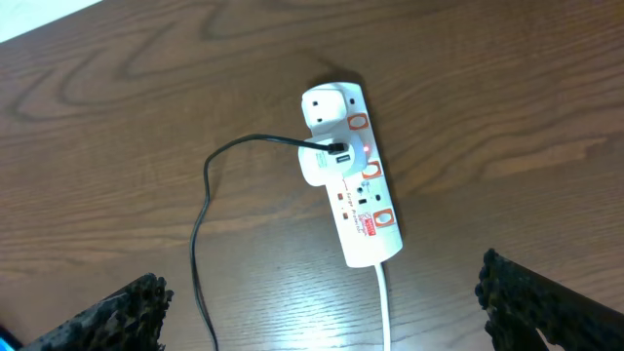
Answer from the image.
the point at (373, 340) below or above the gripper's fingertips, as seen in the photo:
below
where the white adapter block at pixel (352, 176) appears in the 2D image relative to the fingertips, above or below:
above
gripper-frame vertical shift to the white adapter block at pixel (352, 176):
down 76 millimeters
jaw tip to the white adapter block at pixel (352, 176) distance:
260 millimeters
